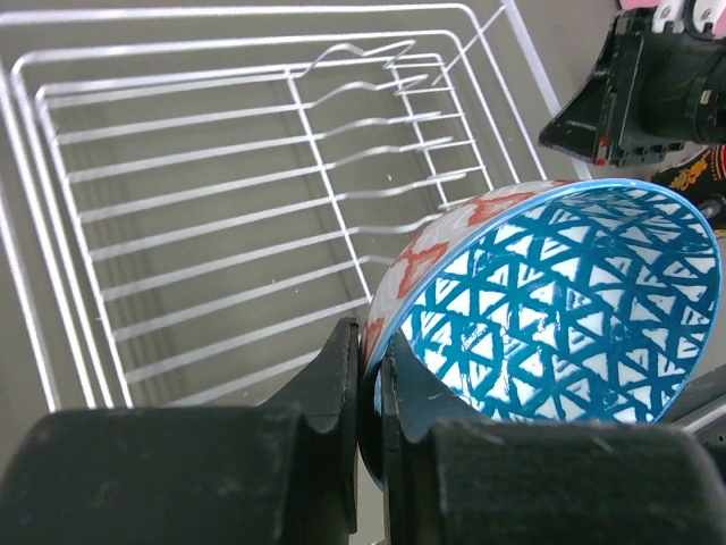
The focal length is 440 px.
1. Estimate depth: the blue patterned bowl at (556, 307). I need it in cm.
Roughly 17.3 cm.
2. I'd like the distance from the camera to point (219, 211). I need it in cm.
Roughly 37.0 cm.
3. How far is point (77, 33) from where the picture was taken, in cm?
Somewhere near 36.6 cm.
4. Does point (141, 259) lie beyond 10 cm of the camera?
Yep.
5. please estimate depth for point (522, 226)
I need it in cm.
I'd estimate 15.4 cm.
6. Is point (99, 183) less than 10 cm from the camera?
Nope.
